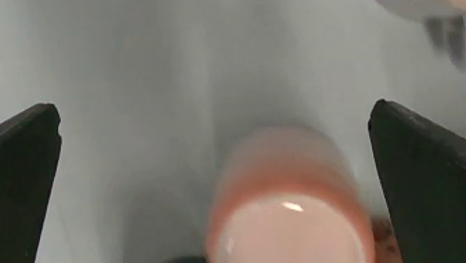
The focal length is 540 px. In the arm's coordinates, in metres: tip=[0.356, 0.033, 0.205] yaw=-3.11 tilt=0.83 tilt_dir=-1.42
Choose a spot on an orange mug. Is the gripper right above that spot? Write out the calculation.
Orange mug: at (289, 241)
Where the gripper would land: (257, 59)
Error right in the image ≈ 0.020 m
Error up in the image ≈ -0.079 m
Image right, in the arm's axes = (cos(yaw), sin(yaw)) = (cos(-3.11), sin(-3.11)) = (-1.000, -0.032)
Image up, in the arm's axes = (-sin(yaw), cos(yaw)) = (0.032, -1.000)
Move = error right * image right + error up * image up = 0.020 * (-1.000, -0.032) + (-0.079) * (0.032, -1.000) = (-0.023, 0.078) m
New position = tip + move = (0.356, 0.033) + (-0.023, 0.078) = (0.333, 0.111) m
Distance to move = sqrt((-0.023)^2 + 0.078^2) = 0.081 m
Lined up (within 0.02 m)? 0.081 >= 0.02, so no
